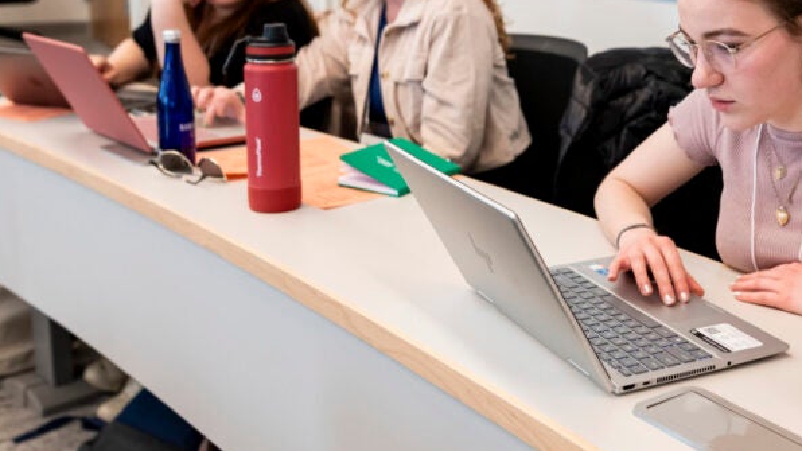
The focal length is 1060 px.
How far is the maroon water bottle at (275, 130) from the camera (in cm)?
144.3
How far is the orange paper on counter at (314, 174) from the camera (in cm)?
173.0
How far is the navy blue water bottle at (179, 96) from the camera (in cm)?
171.3
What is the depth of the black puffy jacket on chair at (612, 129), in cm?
181.7
